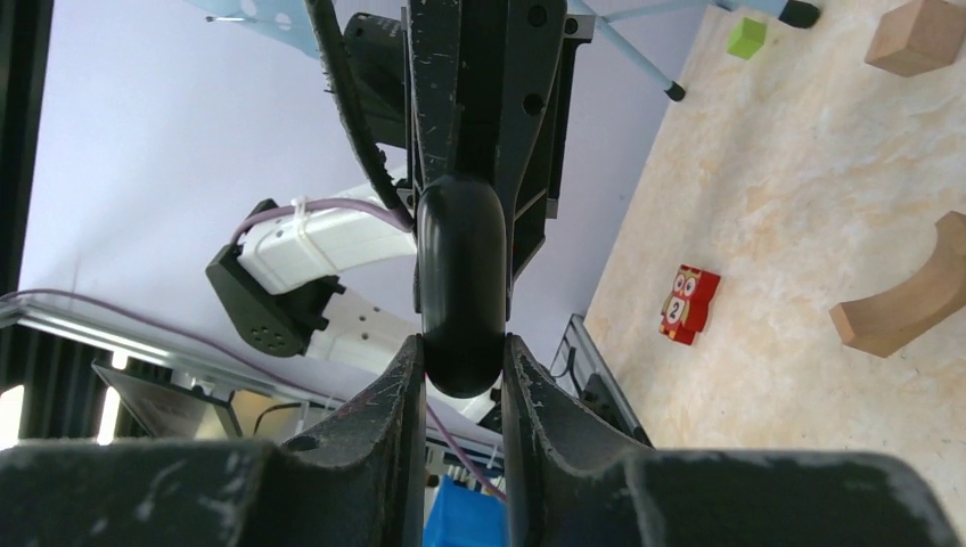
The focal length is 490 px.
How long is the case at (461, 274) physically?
2.4 in.
